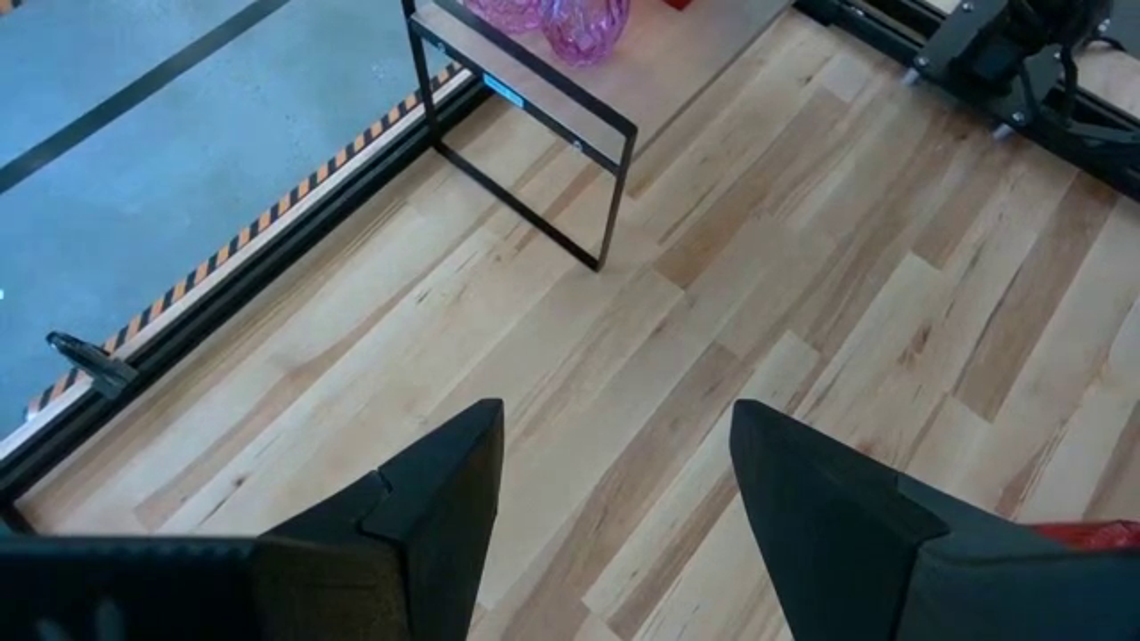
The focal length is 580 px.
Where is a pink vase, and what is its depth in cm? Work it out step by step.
Location: (595, 29)
Edge pixels: (544, 32), (620, 32)
Size in pixels = 620 − 544 = 76 px
Real size ≈ 5.2 cm
Distance = focal length × real size ÷ size in pixels = 580 × 5.2 ÷ 76 = 39.7 cm
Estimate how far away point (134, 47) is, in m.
1.653
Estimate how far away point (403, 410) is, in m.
0.460
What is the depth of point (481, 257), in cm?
51.2
